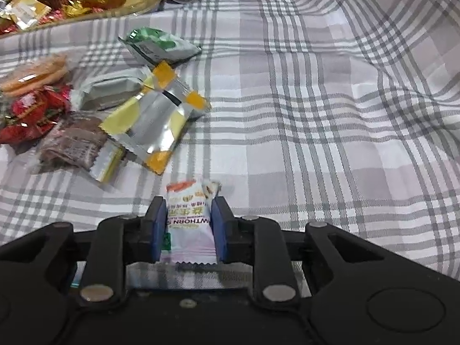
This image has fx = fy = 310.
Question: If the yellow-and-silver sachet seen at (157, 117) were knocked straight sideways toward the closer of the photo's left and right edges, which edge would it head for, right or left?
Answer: Left.

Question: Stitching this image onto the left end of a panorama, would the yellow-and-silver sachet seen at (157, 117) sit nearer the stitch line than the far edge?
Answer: No.

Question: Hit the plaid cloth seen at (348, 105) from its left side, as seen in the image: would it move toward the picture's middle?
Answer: No.

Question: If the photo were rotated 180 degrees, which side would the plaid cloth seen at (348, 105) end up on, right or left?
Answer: Left.

